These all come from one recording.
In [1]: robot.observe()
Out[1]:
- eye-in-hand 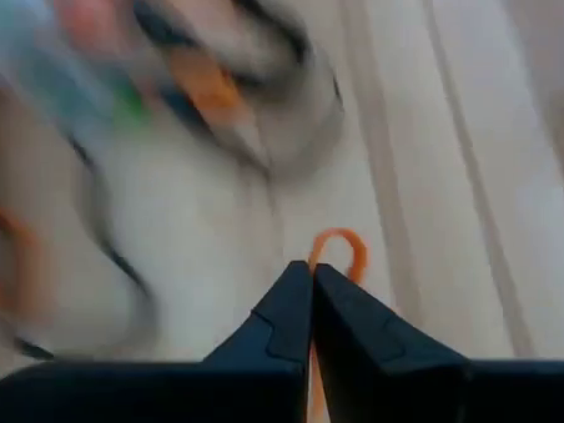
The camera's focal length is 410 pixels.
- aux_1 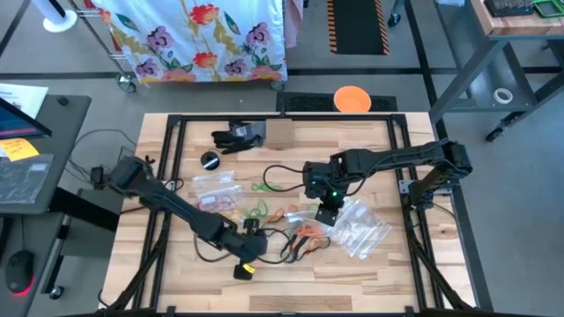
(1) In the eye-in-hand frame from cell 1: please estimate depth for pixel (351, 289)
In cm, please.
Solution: 8.7 centimeters.
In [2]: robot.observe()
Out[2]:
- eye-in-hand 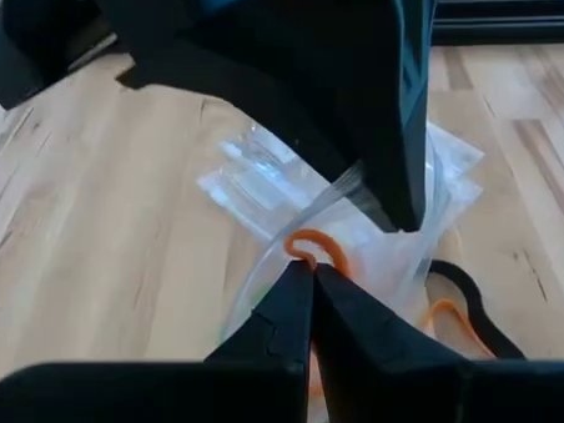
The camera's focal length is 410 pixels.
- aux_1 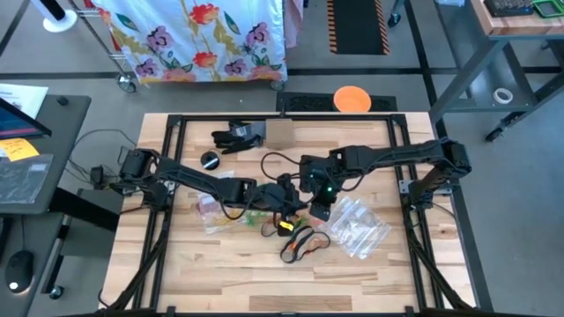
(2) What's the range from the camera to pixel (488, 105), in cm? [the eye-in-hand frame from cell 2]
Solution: 37.8 centimeters.
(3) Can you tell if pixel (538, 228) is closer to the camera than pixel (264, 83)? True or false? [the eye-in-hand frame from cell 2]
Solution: False.
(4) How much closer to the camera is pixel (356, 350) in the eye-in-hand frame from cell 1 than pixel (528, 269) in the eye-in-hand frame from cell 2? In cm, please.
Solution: 20.8 centimeters.
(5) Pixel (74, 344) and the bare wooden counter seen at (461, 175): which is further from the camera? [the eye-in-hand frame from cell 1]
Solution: The bare wooden counter seen at (461, 175).
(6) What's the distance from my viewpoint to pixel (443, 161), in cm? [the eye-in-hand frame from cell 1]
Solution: 18.1 centimeters.
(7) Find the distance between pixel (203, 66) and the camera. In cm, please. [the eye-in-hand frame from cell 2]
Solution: 9.0 centimeters.
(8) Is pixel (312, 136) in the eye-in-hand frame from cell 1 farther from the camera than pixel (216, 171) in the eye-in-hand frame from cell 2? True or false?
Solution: False.
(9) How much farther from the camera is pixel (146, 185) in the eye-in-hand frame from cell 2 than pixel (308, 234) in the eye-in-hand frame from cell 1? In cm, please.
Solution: 16.4 centimeters.
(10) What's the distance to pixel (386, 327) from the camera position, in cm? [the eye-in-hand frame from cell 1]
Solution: 6.9 centimeters.
